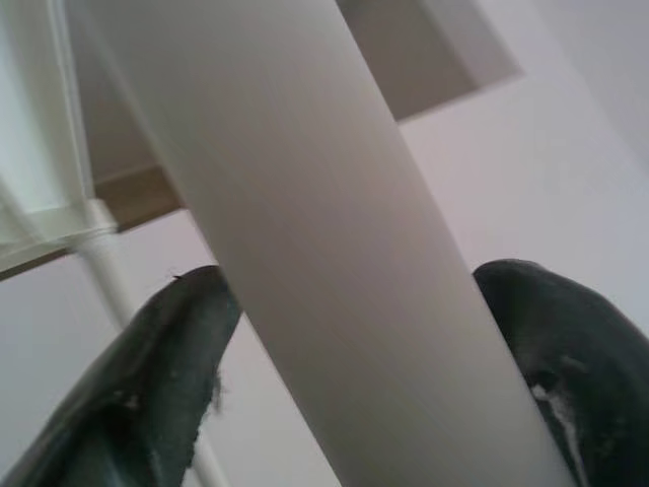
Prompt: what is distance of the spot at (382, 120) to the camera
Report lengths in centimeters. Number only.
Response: 6.9

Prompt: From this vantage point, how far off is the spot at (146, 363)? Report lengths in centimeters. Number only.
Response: 6.2

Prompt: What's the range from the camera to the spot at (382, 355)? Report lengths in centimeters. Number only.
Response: 6.2

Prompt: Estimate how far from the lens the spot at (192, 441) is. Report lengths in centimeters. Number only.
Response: 6.9

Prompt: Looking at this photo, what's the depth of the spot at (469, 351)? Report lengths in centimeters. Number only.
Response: 6.5

